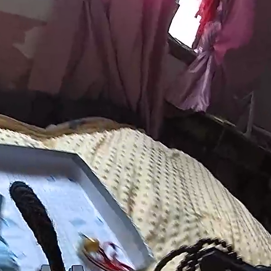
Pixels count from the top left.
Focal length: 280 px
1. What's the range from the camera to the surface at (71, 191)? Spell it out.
forty-two centimetres
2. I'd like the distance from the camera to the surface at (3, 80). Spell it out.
one hundred five centimetres
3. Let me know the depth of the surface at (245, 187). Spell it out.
one hundred fifty-five centimetres
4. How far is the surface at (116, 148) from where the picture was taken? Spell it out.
sixty-two centimetres
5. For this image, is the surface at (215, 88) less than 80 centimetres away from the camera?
no
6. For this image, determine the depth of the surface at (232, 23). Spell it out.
one hundred sixty-one centimetres
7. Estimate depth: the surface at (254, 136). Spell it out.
one hundred seventy-nine centimetres
